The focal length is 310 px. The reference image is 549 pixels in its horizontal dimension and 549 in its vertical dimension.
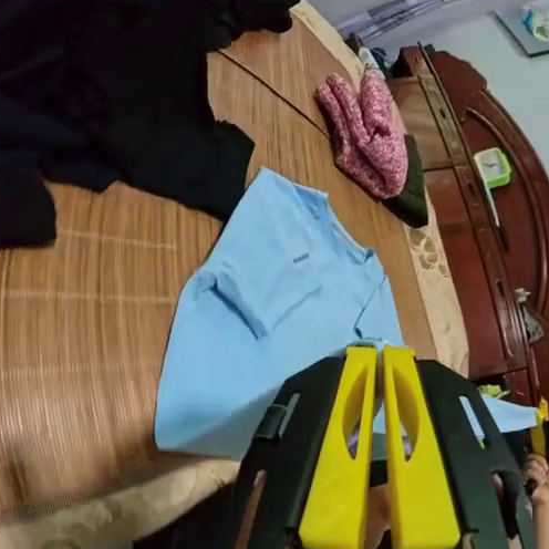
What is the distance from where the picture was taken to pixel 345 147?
2.728 feet

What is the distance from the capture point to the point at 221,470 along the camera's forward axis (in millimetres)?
323

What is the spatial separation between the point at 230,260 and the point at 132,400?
0.768 ft

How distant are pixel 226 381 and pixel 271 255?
23.4 centimetres

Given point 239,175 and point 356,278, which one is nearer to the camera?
point 239,175

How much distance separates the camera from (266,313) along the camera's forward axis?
47.8cm

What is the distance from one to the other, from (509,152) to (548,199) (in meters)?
0.327

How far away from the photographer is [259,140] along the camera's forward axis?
633 mm

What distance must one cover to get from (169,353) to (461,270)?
1.212 meters

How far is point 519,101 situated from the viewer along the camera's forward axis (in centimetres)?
130.6

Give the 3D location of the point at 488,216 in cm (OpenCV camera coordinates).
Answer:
(91.3, -31.2, 117.4)

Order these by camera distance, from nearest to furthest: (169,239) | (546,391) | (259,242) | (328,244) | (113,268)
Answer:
1. (113,268)
2. (169,239)
3. (259,242)
4. (328,244)
5. (546,391)

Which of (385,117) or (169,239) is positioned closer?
(169,239)

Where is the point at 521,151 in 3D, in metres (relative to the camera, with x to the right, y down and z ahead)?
(1.181, -0.736, 1.240)

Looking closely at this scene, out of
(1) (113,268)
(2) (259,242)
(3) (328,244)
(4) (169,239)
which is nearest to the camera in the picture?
(1) (113,268)

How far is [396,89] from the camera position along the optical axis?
1.589m

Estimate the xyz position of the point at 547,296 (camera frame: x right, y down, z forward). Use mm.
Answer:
(1198, 26, 1038)

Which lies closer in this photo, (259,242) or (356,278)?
(259,242)

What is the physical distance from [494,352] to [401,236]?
61.0 cm

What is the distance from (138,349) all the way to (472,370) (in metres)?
1.194

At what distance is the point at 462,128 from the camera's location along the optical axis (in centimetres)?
142.8

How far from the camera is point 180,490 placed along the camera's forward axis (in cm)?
28.2

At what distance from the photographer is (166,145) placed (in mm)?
440
